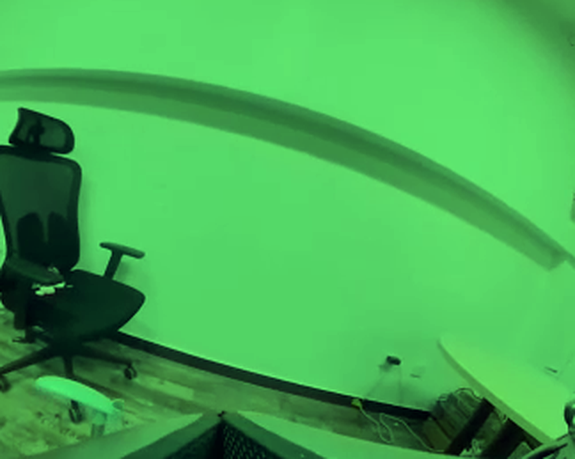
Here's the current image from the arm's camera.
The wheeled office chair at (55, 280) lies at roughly sixty-two centimetres from the camera.
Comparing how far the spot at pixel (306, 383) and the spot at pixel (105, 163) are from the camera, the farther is the spot at pixel (306, 383).
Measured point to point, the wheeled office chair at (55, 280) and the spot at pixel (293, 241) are one hundred seven centimetres apart.
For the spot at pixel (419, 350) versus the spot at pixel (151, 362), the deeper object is the spot at pixel (419, 350).
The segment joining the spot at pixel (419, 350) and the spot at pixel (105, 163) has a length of two hundred fourteen centimetres.
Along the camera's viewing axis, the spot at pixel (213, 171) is one hundred thirty-one centimetres out.
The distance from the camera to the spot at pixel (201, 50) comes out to one hundred thirteen centimetres.
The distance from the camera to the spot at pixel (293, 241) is one hundred forty centimetres.
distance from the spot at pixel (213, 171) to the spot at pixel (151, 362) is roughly one hundred thirteen centimetres
